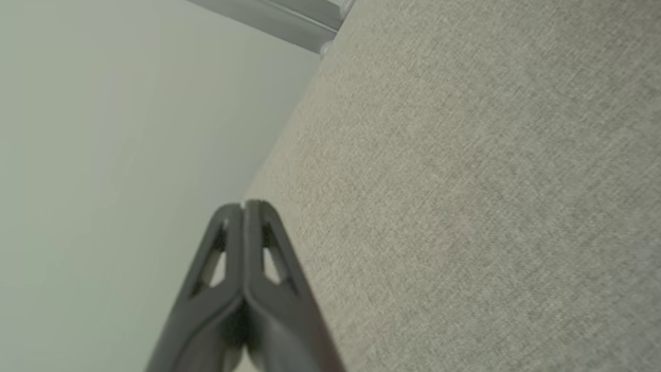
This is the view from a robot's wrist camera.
Which is nearest the camera out of point (413, 62) and point (206, 130)?
[a] point (413, 62) [b] point (206, 130)

[a] point (413, 62)

Could you estimate how much farther point (53, 278) is from the camera than point (370, 290)?
[a] 52.5 cm [b] 100.6 cm [c] 369.4 cm [d] 192.8 cm

[a] 52.5 cm

How far from the camera would you say point (7, 100) is?
[a] 90.4 cm [b] 134.5 cm [c] 60.8 cm [d] 40.9 cm

[c] 60.8 cm

